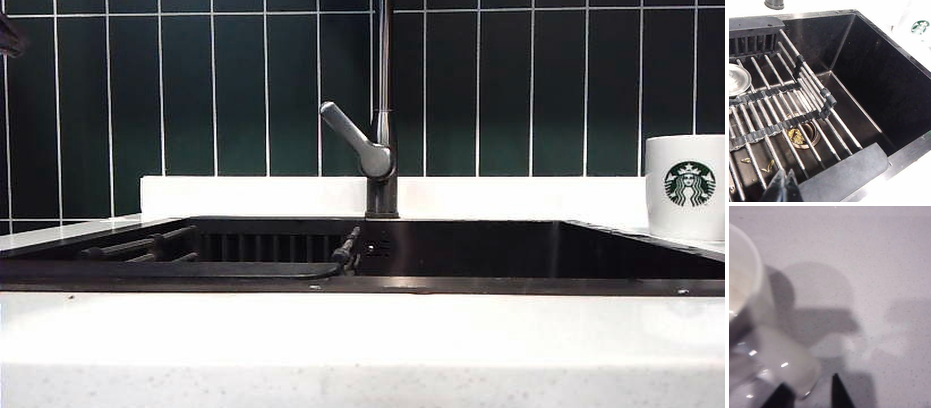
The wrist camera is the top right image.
Counting only the direction the gripper points, the roll-up metal rack near (763, 105) is ahead of the jaw tips by 25 cm.
The lateral correction needed for the roll-up metal rack near (763, 105) is to the left.
